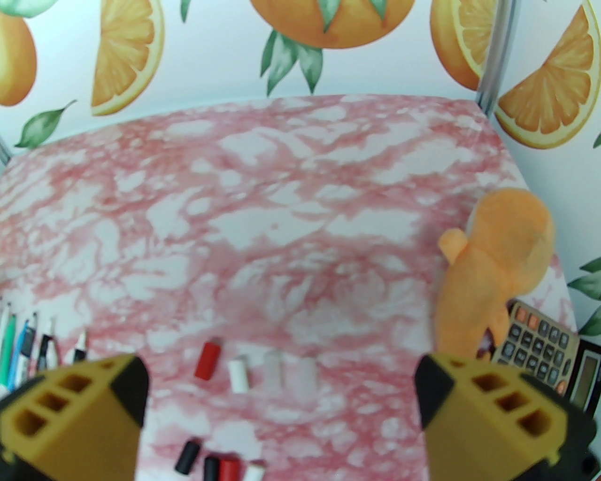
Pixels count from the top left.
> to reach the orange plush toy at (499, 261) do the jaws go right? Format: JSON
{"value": true}
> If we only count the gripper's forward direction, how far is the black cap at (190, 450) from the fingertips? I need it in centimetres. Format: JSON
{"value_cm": 4.3}
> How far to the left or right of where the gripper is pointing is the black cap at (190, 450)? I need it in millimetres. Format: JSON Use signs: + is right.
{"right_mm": -85}
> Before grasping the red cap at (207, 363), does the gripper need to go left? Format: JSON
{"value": true}
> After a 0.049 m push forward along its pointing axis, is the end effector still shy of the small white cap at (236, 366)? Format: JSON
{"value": true}
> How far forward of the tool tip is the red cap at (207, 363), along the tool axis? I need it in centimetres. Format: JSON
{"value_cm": 12.1}
